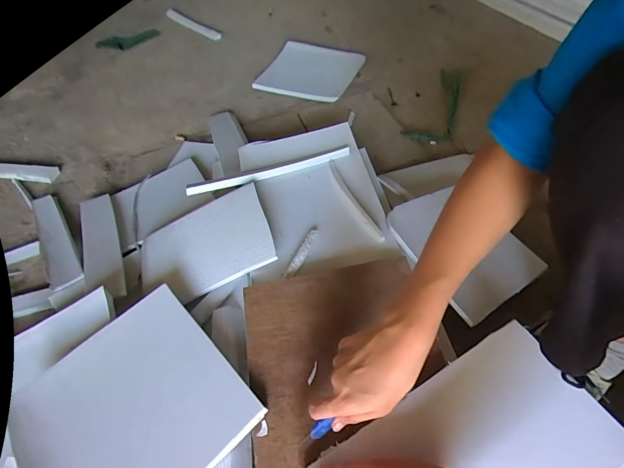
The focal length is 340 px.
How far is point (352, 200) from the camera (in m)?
0.542
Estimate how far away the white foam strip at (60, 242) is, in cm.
62.2
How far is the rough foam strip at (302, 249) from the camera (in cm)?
49.6
